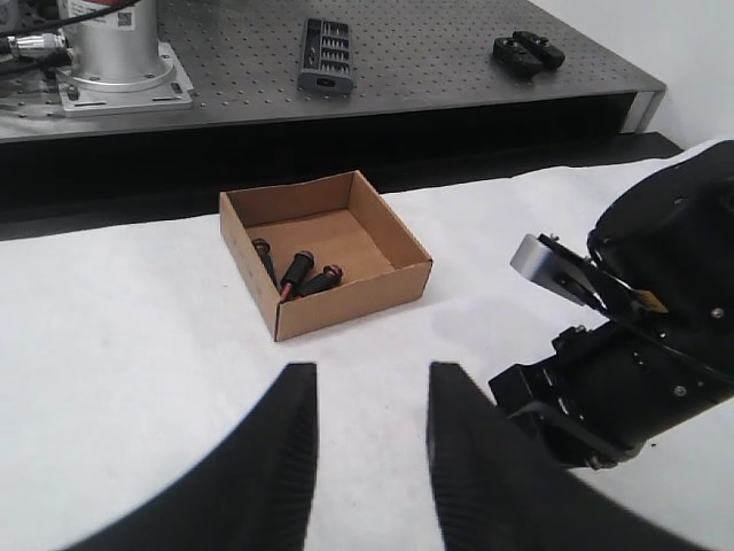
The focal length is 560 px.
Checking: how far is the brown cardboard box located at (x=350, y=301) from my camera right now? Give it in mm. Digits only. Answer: 478
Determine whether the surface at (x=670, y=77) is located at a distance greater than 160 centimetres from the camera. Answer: no
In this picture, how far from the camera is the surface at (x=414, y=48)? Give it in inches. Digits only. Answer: 33.1
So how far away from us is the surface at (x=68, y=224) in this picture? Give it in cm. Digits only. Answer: 54.2
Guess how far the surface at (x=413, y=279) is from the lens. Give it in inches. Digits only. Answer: 19.8
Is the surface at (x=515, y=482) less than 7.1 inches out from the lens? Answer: yes
